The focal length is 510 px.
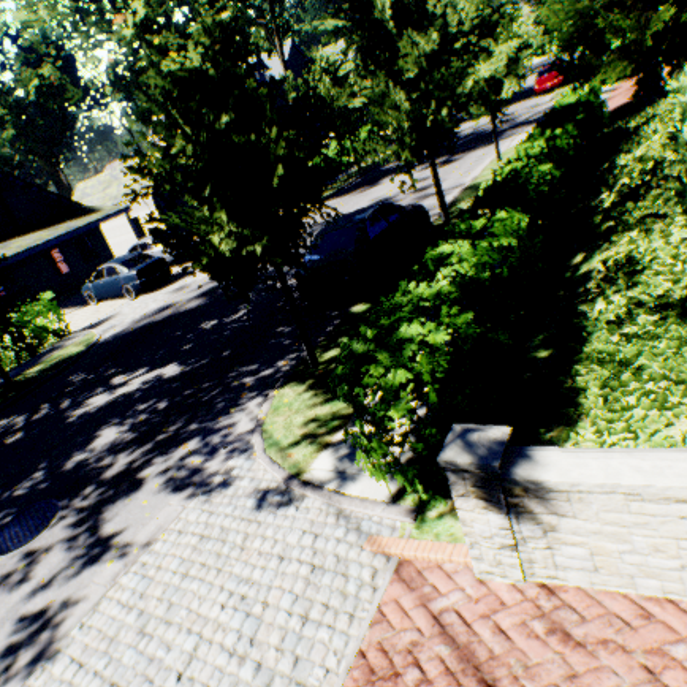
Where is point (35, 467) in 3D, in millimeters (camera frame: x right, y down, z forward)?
(-5965, 2396, 9173)

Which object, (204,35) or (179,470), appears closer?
(204,35)

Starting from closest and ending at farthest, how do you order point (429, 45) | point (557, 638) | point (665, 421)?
point (557, 638), point (665, 421), point (429, 45)

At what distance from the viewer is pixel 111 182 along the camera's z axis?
3650 centimetres

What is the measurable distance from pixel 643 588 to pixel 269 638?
10.0 feet

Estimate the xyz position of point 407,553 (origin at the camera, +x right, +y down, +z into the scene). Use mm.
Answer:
(588, 2031, 4993)

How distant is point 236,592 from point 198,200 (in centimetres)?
521

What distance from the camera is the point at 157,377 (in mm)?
11484

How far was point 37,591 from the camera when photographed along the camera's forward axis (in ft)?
19.9

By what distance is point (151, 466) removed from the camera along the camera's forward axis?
797 centimetres

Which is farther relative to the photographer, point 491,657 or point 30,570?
point 30,570

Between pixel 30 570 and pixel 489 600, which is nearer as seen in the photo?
pixel 489 600

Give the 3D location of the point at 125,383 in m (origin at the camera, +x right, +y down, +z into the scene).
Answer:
(-5.32, 0.98, 11.76)

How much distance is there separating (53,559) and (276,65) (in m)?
60.0

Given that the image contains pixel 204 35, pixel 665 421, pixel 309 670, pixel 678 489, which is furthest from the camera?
pixel 204 35

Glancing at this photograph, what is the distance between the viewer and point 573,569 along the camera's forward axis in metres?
4.03

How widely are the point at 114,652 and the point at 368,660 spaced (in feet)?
8.66

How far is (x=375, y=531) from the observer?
5.45 meters

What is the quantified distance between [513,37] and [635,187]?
1076 centimetres

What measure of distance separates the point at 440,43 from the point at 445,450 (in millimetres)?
11822

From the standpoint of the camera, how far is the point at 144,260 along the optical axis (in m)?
20.2

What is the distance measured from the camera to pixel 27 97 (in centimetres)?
6961

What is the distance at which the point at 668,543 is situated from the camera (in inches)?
140
